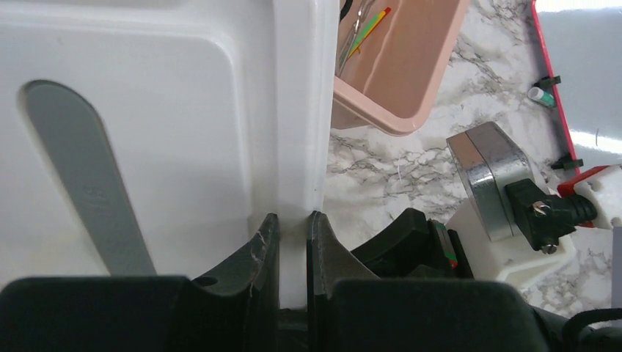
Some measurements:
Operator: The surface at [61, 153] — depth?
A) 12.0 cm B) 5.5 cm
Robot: A) 12.0 cm
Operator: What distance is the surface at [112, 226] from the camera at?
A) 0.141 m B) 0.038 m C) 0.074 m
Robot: A) 0.141 m
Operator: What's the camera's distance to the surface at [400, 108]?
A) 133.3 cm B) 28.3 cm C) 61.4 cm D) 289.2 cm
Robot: B) 28.3 cm
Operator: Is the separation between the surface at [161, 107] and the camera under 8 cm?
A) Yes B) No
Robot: B) No
